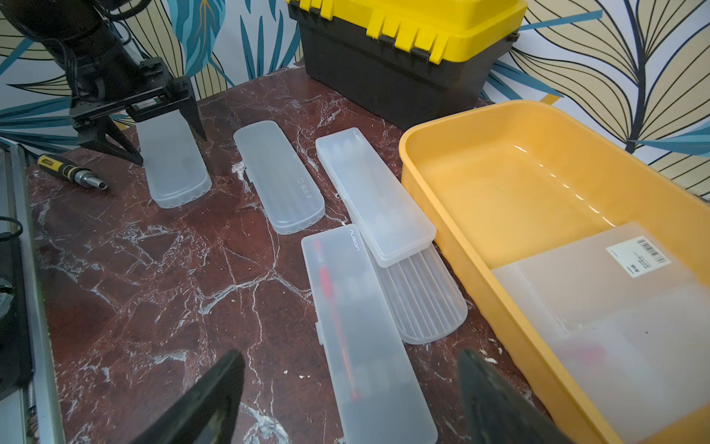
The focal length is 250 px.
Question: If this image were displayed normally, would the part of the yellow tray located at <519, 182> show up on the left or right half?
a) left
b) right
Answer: b) right

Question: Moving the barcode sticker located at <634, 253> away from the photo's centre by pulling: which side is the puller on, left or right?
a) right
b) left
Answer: a) right

